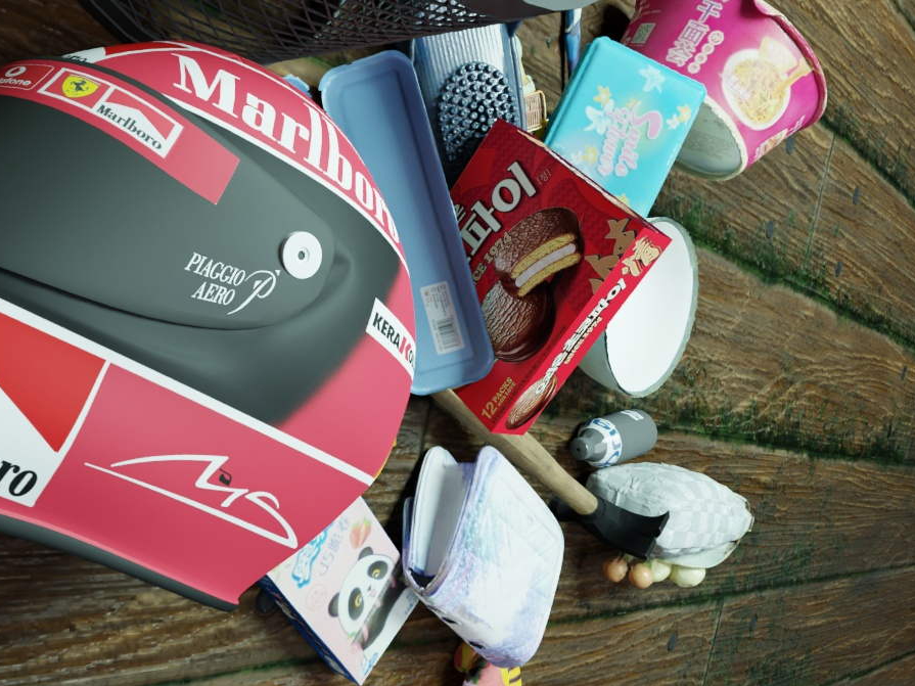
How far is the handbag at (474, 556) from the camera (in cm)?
73.0
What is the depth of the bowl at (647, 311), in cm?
81.6
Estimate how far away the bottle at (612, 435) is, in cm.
87.6
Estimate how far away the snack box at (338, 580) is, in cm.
65.6
